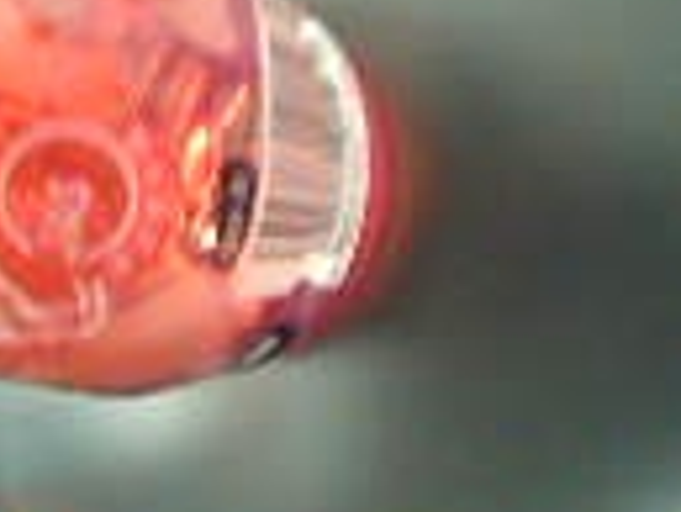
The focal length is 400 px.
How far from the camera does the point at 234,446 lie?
0.084 metres

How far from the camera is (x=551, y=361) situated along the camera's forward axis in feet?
0.187

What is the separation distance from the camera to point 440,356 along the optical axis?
0.065 meters

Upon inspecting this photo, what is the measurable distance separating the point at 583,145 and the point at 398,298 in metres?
0.036

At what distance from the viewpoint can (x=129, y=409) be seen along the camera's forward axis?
0.103 metres

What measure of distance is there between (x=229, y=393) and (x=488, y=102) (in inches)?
2.87

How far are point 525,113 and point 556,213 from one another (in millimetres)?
15

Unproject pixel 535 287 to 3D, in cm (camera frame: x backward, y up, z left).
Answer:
(-5.7, -0.6, -2.8)

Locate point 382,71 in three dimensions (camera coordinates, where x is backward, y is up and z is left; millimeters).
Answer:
(-64, 31, -8)

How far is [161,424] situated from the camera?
0.096 metres

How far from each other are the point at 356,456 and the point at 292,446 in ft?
0.043

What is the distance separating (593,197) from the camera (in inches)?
2.04

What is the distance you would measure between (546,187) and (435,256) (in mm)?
19

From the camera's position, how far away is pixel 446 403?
2.55 inches

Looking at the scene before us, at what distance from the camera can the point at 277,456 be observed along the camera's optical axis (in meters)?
0.079

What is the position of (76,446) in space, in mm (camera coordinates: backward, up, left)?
(-119, -73, 83)

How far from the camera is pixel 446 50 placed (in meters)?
0.058

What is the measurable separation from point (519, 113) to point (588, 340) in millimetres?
34
